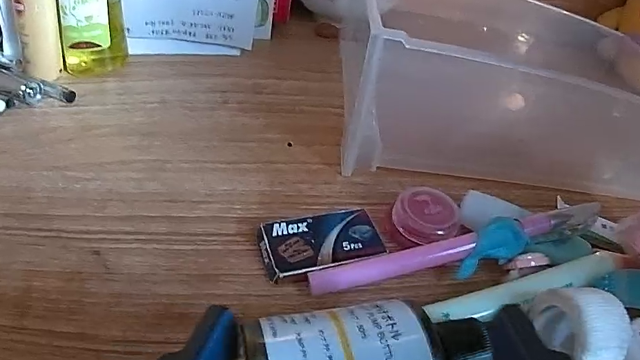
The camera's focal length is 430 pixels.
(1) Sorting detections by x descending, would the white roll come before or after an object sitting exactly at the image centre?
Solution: before
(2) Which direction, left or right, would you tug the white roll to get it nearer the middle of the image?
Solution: left
